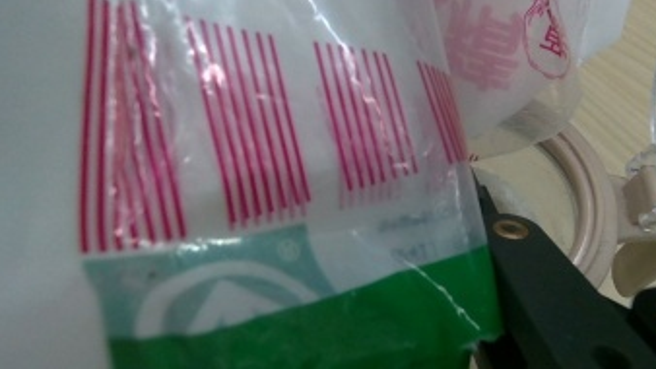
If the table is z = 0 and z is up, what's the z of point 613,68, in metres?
Its height is 0.000 metres.
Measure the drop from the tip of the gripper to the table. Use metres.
The drop is 0.104 metres.
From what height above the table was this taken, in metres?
The camera is at 0.201 metres.
